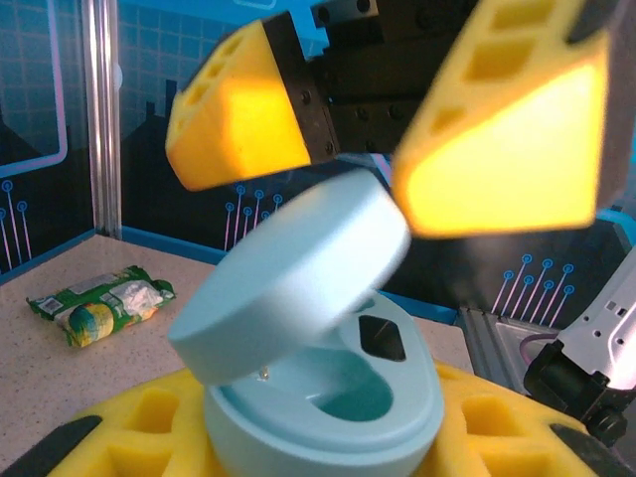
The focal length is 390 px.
Q: Who is nearer to the camera, the case @ (328, 397) or the point at (397, 14)? Answer in JSON.
A: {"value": "case @ (328, 397)"}
Q: Does the point at (400, 102) sit beyond the 85 mm mark from the camera? Answer in JSON.
A: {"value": true}
Q: Work out how far the point at (113, 428) is from the camera's viewpoint. (Unit: mm) Answer in JSON.
A: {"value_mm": 58}
Q: What distance separates the point at (51, 254) from the camera in mm? Answer in JSON.
A: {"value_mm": 674}
Q: I'd like the distance from the camera to the point at (445, 425). (Unit: mm) Answer in JSON.
A: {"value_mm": 60}
Q: What's the depth to the point at (556, 308) in mm? Answer in JSON.
A: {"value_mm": 707}
